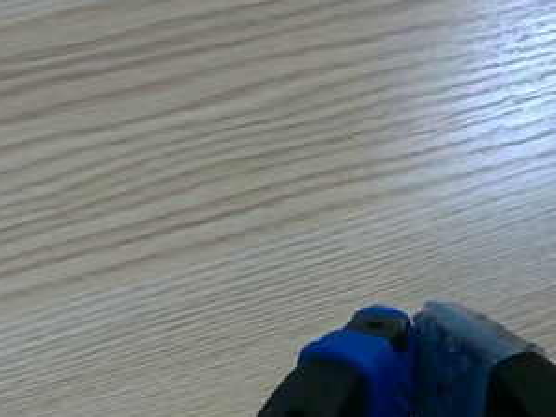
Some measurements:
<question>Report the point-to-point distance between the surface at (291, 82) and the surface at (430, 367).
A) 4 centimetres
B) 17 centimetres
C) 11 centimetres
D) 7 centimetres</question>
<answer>C) 11 centimetres</answer>
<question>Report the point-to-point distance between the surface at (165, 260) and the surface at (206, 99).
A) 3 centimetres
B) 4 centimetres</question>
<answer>B) 4 centimetres</answer>
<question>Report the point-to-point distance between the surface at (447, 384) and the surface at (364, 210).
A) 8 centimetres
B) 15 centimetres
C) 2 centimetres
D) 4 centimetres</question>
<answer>A) 8 centimetres</answer>
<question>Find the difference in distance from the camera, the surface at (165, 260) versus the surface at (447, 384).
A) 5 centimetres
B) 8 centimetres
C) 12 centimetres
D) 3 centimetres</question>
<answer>B) 8 centimetres</answer>
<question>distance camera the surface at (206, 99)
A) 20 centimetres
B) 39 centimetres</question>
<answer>A) 20 centimetres</answer>
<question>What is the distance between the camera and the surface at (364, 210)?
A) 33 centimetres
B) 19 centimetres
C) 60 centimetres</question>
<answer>B) 19 centimetres</answer>
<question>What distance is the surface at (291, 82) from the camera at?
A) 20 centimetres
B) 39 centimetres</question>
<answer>A) 20 centimetres</answer>
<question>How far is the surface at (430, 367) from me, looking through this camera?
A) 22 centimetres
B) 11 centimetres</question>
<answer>B) 11 centimetres</answer>
